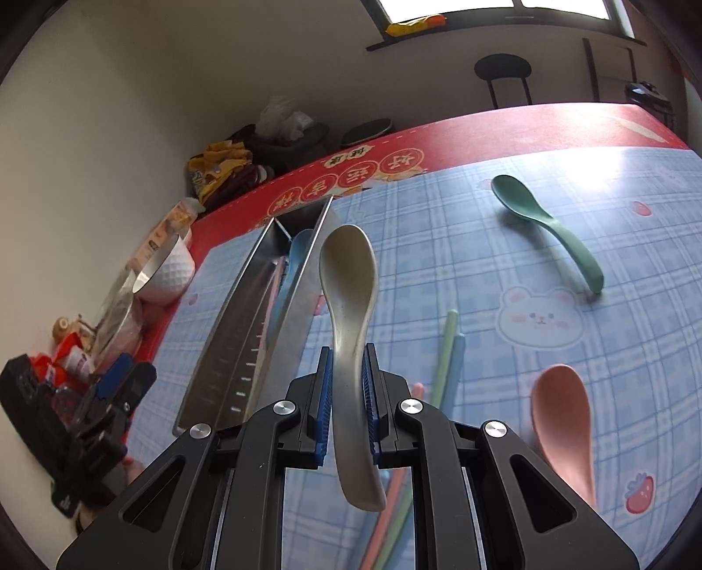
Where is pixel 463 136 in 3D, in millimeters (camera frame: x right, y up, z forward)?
(182, 239, 341)

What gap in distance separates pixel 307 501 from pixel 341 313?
5.24 inches

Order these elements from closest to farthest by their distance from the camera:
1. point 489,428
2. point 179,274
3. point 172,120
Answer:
1. point 489,428
2. point 179,274
3. point 172,120

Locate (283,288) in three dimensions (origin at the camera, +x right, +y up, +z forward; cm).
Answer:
(-5.9, 0.3, 25.3)

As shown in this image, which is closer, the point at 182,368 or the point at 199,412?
the point at 199,412

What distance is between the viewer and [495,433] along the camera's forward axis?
0.203 feet

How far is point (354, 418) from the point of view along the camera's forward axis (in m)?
0.097

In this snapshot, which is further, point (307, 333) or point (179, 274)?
point (179, 274)

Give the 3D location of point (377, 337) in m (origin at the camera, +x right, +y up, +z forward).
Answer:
(0.024, -0.035, 0.203)

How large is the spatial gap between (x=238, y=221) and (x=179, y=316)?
0.237 meters

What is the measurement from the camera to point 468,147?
31.5 cm

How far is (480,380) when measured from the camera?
14.7 cm

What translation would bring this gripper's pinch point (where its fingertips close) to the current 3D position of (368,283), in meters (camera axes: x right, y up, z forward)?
(0.010, 0.041, 0.005)

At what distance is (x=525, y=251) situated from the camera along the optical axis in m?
0.183

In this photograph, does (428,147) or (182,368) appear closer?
(182,368)

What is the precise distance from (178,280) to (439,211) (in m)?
0.433

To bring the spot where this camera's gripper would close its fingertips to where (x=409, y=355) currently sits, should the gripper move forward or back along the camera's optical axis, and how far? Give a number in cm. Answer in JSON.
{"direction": "forward", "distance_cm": 5.2}

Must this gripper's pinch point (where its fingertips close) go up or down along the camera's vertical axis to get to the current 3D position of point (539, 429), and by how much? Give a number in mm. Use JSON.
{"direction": "down", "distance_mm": 35}

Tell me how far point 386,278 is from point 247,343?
0.156 meters

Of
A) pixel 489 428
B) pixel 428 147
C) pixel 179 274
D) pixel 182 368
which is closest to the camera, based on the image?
pixel 489 428

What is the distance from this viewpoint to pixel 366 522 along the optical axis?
0.389 feet

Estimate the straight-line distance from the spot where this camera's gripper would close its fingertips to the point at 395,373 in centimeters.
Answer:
6.2

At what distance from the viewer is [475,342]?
0.537ft

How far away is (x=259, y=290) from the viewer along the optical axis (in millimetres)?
302

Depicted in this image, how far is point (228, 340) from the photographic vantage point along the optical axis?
0.253m

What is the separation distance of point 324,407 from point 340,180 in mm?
394
